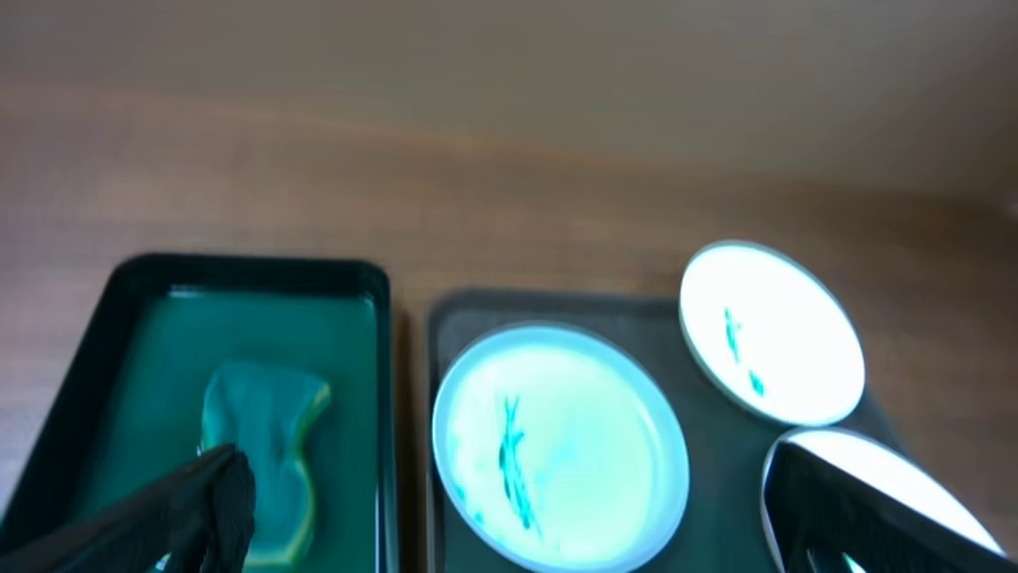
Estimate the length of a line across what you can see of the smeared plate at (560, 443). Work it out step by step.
Physical size: about 18.5 cm
Opposite edges: (433, 447), (684, 447)
Size in pixels = 684 - 433 = 251 px
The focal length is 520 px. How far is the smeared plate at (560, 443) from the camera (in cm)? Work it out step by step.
Distance from the camera = focal length * physical size / size in pixels = 520 * 18.5 / 251 = 38.3 cm
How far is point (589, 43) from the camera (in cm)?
56.8
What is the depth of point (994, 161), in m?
0.792
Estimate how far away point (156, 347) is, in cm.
35.6
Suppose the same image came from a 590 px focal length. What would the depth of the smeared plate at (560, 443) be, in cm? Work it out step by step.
Distance from the camera = focal length * physical size / size in pixels = 590 * 18.5 / 251 = 43.5 cm
